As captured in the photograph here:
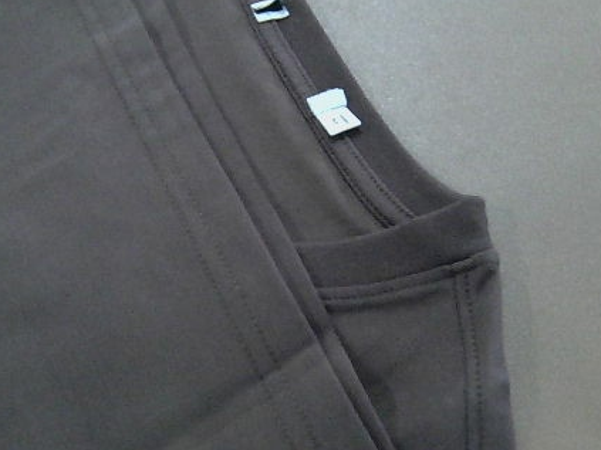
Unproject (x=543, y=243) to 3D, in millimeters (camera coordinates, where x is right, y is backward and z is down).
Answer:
(76, -204, 6)

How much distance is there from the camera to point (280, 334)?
0.200m

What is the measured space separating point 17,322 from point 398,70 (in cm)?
15.6

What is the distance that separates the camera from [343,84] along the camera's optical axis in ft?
0.785

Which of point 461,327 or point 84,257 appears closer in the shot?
point 461,327

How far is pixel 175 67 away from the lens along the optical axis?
251 millimetres

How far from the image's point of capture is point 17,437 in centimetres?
19.4

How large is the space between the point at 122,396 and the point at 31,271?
5.6 cm

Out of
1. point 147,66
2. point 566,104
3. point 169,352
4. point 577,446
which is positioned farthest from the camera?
point 147,66

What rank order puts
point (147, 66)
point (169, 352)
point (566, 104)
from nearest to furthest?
point (169, 352) < point (566, 104) < point (147, 66)

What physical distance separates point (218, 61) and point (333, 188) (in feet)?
0.232

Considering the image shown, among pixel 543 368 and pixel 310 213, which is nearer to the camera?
pixel 543 368

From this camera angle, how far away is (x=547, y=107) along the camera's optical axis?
0.226 m

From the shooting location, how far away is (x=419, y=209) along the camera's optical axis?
212 mm

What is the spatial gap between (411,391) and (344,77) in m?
0.115

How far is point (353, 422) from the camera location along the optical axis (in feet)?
0.608

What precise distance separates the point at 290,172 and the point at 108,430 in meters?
0.101

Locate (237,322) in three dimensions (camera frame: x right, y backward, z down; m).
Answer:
(-0.019, -0.203, 0.031)

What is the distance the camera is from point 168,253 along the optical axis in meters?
0.216

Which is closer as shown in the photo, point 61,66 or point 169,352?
point 169,352

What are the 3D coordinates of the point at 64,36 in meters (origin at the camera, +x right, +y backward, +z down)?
(-0.093, -0.265, -0.074)

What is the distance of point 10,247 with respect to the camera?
22.4 cm

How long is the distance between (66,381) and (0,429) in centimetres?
2.3
